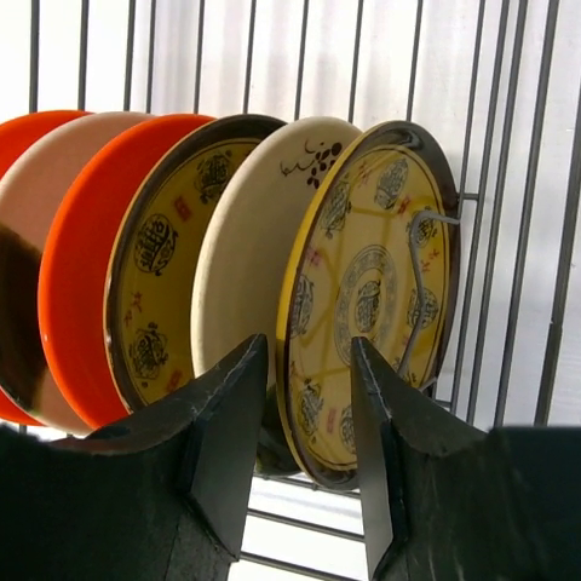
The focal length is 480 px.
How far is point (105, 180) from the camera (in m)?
0.168
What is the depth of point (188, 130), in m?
0.191
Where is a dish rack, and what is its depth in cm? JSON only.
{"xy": [517, 39], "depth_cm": 24.7}
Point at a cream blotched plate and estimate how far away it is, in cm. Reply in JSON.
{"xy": [262, 206], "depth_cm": 16.1}
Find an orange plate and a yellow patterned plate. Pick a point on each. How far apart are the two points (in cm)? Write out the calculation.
Orange plate: at (87, 223), depth ≈ 16.5 cm
Yellow patterned plate: at (347, 287), depth ≈ 18.0 cm
Difference across the image ≈ 9.4 cm
Depth difference = 18.0 - 16.5 = 1.5 cm
Distance = √(difference across the image² + depth difference²) = √(9.4² + 1.5²) = 9.5 cm
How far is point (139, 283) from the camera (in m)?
0.170
